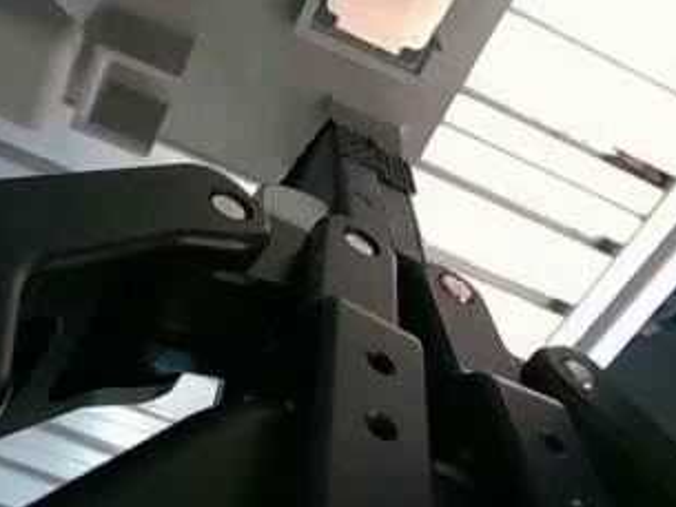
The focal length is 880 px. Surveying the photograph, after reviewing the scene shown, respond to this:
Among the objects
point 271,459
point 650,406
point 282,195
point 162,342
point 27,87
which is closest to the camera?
point 271,459

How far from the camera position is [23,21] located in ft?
0.683

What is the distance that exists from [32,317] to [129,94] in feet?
0.921

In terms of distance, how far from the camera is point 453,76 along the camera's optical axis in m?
0.360

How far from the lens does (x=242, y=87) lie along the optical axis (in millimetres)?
362

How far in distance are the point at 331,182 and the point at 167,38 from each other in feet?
0.705

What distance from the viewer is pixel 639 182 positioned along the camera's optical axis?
0.396 m

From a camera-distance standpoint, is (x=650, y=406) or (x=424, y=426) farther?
(x=650, y=406)

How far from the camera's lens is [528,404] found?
103 mm

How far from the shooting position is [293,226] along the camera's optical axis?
13.0cm

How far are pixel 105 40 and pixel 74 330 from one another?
9.48 inches

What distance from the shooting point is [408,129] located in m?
0.373

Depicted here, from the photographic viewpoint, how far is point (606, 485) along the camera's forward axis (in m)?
0.112

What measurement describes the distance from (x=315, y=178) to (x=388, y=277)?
4.6cm

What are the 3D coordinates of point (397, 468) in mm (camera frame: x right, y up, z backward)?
(5, -20, -81)

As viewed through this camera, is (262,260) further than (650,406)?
No

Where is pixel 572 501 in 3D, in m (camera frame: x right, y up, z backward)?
(0.023, -0.025, -0.090)

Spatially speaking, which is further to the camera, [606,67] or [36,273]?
[606,67]

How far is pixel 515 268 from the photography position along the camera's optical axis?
422 millimetres

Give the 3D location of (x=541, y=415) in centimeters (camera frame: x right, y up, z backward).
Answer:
(2.3, -1.8, -10.2)

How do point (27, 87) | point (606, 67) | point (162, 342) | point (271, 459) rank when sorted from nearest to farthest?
1. point (271, 459)
2. point (162, 342)
3. point (27, 87)
4. point (606, 67)

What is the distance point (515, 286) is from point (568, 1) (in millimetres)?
142

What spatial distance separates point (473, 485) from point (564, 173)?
0.317 m
